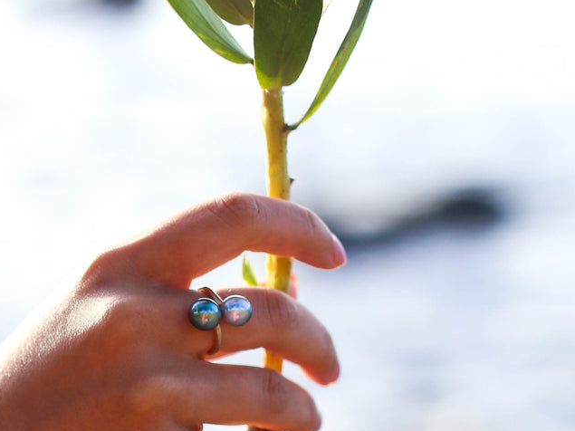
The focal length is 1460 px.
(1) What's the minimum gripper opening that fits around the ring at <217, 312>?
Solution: 0.020 metres
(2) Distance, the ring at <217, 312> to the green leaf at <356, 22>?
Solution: 0.102 metres
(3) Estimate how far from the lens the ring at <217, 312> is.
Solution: 0.461 metres
